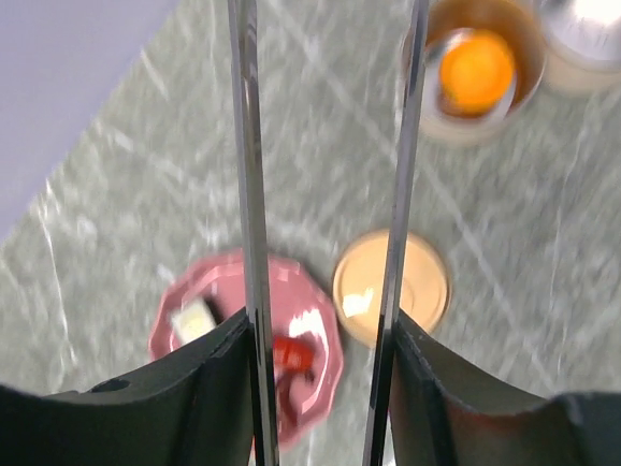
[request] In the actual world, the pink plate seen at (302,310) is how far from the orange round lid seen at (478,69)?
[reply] About 27.0 centimetres
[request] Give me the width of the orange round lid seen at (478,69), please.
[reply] About 6.8 centimetres
